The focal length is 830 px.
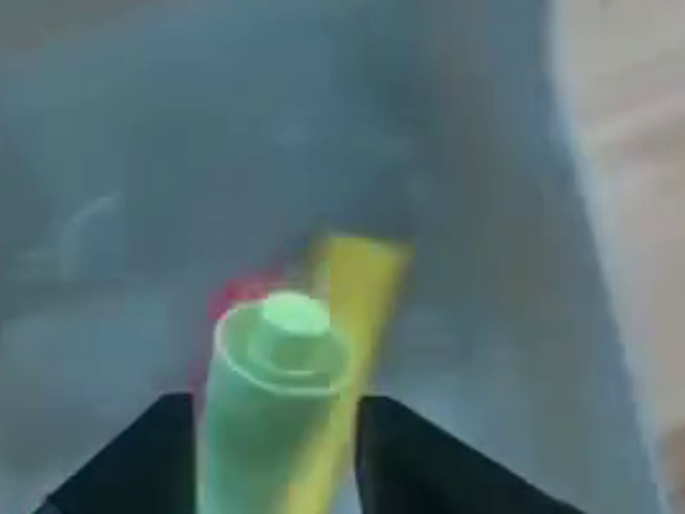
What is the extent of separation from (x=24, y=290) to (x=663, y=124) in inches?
6.13

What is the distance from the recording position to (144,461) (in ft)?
0.261

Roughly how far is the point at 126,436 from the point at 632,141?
0.523 feet

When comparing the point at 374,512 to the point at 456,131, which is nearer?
the point at 374,512

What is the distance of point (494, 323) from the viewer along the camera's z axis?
206 mm

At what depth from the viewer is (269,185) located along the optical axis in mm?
194

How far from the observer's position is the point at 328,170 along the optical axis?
7.71 inches

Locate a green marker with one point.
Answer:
[259, 482]

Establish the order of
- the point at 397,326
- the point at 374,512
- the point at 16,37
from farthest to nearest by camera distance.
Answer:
the point at 397,326 > the point at 16,37 > the point at 374,512

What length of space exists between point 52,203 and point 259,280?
0.051m

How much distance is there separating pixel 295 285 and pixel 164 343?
3.4 centimetres

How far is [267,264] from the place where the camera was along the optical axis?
0.194 m

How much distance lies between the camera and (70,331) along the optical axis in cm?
18.7

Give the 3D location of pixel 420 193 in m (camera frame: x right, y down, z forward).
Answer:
(0.017, -0.015, 0.200)

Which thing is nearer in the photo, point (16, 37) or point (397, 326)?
point (16, 37)

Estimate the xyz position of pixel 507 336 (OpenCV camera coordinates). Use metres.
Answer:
(0.039, 0.019, 0.207)

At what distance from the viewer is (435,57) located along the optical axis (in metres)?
0.193

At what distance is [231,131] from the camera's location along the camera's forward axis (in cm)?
19.1

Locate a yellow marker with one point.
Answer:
[341,303]
